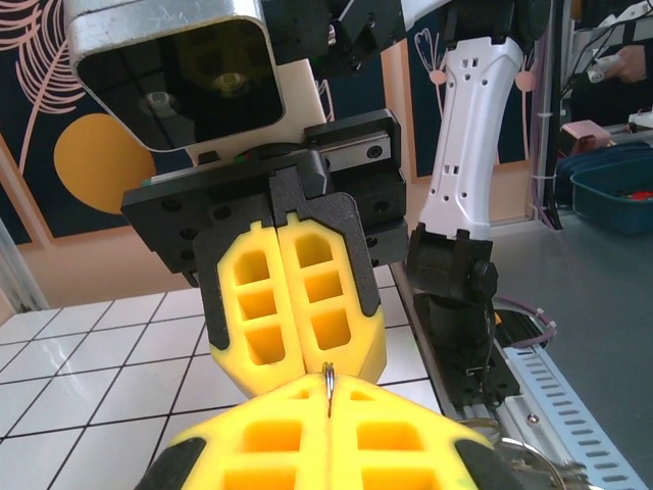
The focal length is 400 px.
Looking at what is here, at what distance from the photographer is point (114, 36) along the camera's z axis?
0.082 m

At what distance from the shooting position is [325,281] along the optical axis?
0.119 meters

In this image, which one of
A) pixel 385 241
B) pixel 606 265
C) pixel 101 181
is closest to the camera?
pixel 385 241

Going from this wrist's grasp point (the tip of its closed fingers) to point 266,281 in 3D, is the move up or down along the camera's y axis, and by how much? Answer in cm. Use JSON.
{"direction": "up", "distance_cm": 2.4}

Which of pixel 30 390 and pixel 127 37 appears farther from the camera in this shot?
pixel 30 390

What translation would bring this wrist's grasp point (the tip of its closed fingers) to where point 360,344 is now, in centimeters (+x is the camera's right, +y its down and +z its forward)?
(0.9, -0.8, 1.7)

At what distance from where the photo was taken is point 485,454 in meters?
0.060

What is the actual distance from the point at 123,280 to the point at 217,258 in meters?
0.778

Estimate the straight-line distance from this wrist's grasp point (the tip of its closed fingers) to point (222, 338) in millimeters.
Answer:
37

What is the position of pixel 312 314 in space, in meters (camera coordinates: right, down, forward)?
(-0.003, 0.019, 0.114)

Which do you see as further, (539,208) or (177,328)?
(539,208)

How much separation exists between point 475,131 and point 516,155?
38.9 cm

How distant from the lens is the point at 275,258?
0.120m

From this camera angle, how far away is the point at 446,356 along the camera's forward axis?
0.460 metres

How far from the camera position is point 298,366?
10.9 cm

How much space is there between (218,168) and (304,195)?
1.31 inches

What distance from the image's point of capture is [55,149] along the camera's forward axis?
70.1cm

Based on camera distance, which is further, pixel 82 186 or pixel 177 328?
pixel 82 186

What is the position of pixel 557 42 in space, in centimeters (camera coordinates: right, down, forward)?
(35.8, -31.4, 61.3)

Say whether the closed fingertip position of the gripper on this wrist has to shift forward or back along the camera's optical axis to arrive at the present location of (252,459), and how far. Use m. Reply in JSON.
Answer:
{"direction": "back", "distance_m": 0.034}

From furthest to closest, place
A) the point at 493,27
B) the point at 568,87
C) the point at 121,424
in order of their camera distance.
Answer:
the point at 568,87
the point at 121,424
the point at 493,27

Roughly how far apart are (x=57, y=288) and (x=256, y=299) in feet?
2.875

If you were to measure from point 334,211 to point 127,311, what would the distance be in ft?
2.202

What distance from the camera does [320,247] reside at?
0.125 metres

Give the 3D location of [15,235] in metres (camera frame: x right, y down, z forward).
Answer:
(-0.593, -0.023, 0.767)

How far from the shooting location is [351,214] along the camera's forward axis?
123mm
